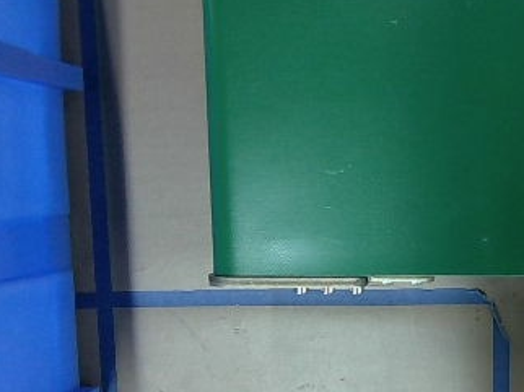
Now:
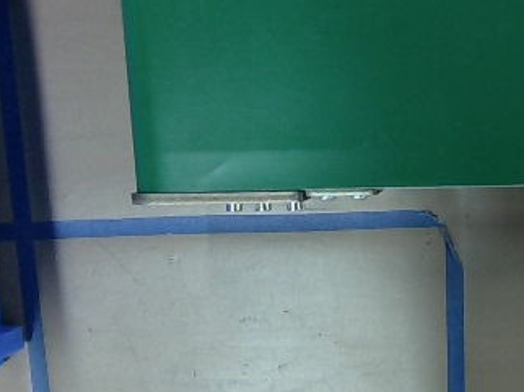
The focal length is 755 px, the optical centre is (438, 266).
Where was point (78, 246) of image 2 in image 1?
[153, 314]
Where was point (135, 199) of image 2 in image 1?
[212, 280]
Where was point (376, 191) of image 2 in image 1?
[434, 277]
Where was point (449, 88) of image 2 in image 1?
[503, 186]
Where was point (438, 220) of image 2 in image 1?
[487, 298]
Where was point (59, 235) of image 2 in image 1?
[136, 304]
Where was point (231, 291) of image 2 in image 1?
[292, 360]
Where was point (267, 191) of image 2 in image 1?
[333, 277]
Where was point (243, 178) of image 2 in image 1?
[311, 264]
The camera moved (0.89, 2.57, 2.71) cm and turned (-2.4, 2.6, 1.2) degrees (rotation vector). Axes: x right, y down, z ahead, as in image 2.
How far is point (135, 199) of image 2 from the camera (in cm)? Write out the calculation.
Same point in image 1: (212, 280)
Lens distortion: small
Without the rotation = (212, 280) rotated by (2.4, -2.6, -1.2) degrees = (174, 254)
Parallax in y = 254 - 199 = 55 px
Pixels from centre = 254 - 266 = -12 px
Depth = (focal length * move down - pixels from centre * move ahead) / parallax = (755 * 2.57 - (-12) * 2.71) / 55 = (1940.35 - (-32.52)) / 55 = 1972.87 / 55 = 35.9 cm
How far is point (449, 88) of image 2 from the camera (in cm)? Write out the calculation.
Same point in image 1: (503, 186)
Lens distortion: small
Without the rotation = (503, 186) rotated by (2.4, -2.6, -1.2) degrees = (467, 153)
Parallax in y = 153 - 88 = 65 px
Pixels from centre = 153 - 266 = -113 px
Depth = (focal length * move down - pixels from centre * move ahead) / parallax = (755 * 2.57 - (-113) * 2.71) / 65 = (1940.35 - (-306.23)) / 65 = 2246.58 / 65 = 34.6 cm
